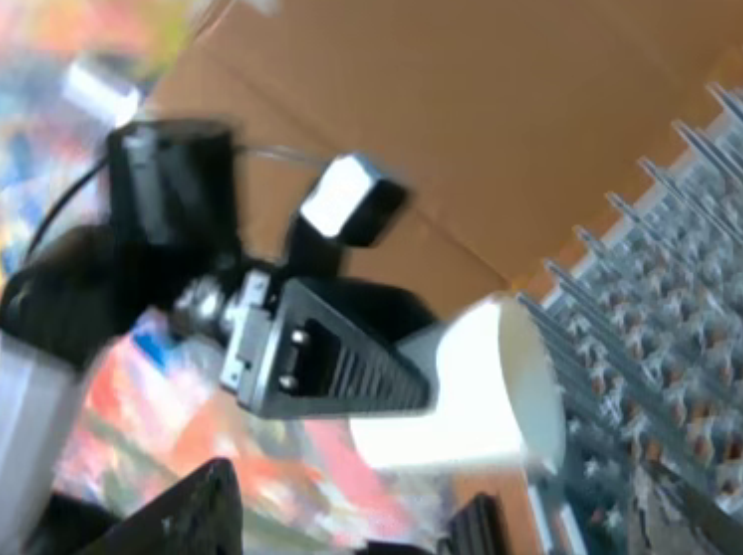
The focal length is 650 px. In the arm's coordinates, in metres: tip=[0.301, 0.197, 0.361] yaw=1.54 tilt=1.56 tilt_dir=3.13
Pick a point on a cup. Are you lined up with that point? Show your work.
Cup: pixel (471, 402)
Going straight down, the gripper lands: below the picture
Offset right in the picture ~ -0.062 m
Offset up in the picture ~ 0.155 m
Picture right, in the arm's axes = (cos(yaw), sin(yaw)) = (cos(1.54), sin(1.54)) = (0.031, 1.000)
Picture up, in the arm's axes = (-sin(yaw), cos(yaw)) = (-1.000, 0.031)
Move = offset right * picture right + offset up * picture up = -0.062 * (0.031, 1.000) + 0.155 * (-1.000, 0.031) = (-0.157, -0.057) m
Goal = tip + move = (0.301, 0.197) + (-0.157, -0.057) = (0.144, 0.140) m
Distance to move = sqrt((-0.157)**2 + (-0.057)**2) = 0.167 m
Lined up (within 0.02 m)? 0.167 >= 0.02, so no
